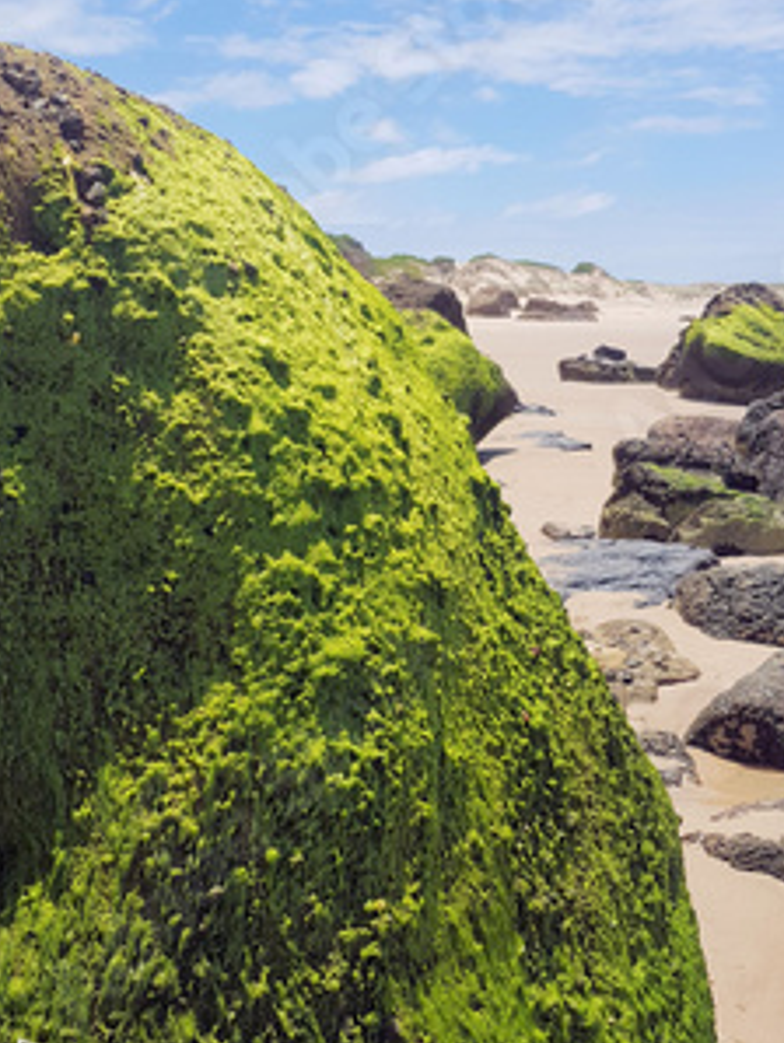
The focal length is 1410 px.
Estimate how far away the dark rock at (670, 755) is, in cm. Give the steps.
Endpoints: (645, 730), (679, 787)
Actual span ~ 30.3 cm
Span in pixels = sqrt((679 - 645)**2 + (787 - 730)**2) = 66 px
Depth = focal length * actual span / span in pixels = 1410 * 30.3 / 66 = 647.3 cm
